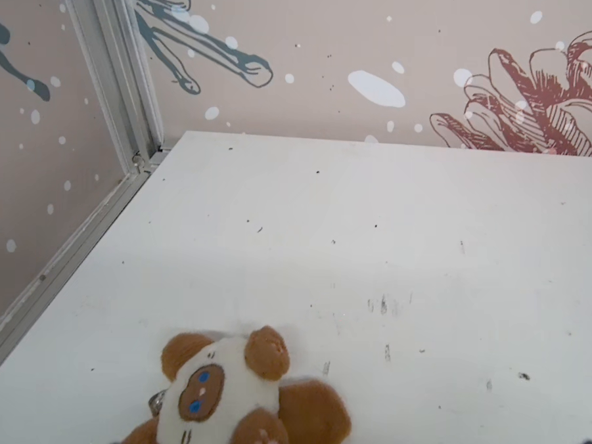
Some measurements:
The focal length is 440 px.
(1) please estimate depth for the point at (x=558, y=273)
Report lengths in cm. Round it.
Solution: The point at (x=558, y=273) sits about 32 cm away.
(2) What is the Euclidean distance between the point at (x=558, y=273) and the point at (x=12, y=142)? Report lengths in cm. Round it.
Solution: It comes to 45 cm.
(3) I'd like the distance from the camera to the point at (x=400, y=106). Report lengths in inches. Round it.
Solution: 18 in, roughly.
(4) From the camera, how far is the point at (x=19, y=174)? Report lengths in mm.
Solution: Around 402 mm.
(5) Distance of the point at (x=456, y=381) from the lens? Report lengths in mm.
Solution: It's about 260 mm away.
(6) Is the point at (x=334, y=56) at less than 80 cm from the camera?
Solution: yes
